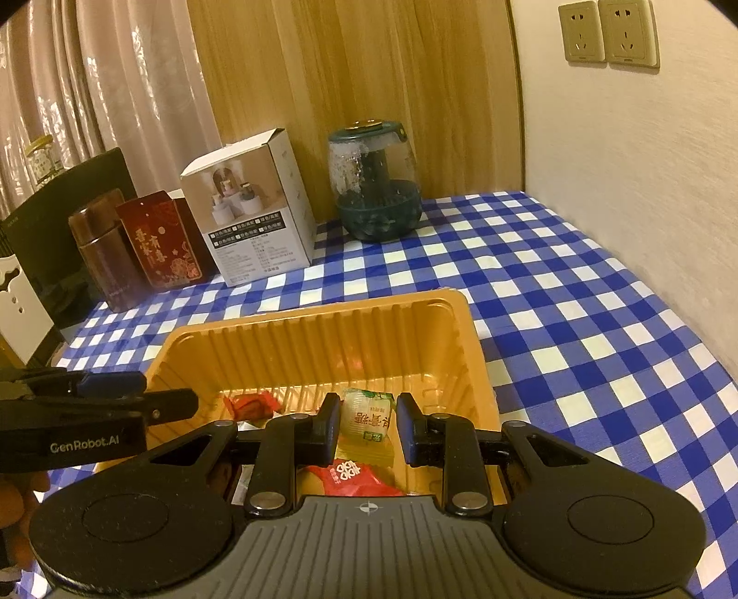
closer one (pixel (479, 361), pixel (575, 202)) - pixel (479, 361)
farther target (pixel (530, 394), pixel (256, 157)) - pixel (256, 157)
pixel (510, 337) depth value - 30cm
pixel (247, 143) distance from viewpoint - 39cm
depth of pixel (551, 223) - 45cm
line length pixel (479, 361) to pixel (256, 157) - 34cm
